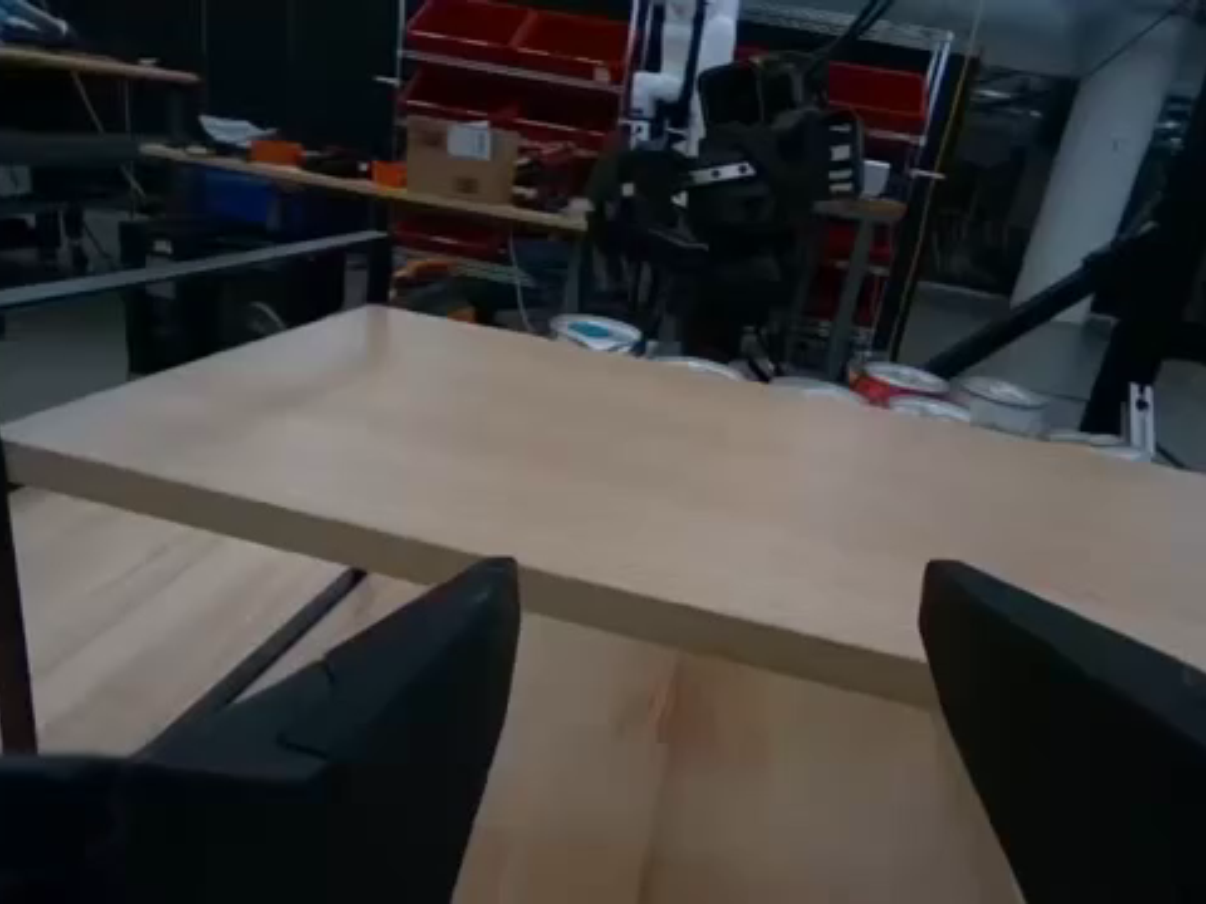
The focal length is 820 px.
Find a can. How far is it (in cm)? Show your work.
Position in the image: (885, 380)
Edges: (855, 384), (945, 384)
Span in pixels = 945 − 855 = 90 px
Physical span ≈ 5.8 cm
Depth = focal length × physical span / span in pixels = 820 × 5.8 / 90 = 52.8 cm
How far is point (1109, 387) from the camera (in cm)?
70.7
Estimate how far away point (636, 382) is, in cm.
32.2
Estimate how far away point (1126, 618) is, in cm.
19.3
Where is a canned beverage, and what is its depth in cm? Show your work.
Position in the image: (1008, 405)
Edges: (958, 394), (1043, 415)
Span in pixels = √((1043 − 958)² + (415 − 394)²) = 88 px
Physical span ≈ 5.4 cm
Depth = focal length × physical span / span in pixels = 820 × 5.4 / 88 = 50.3 cm
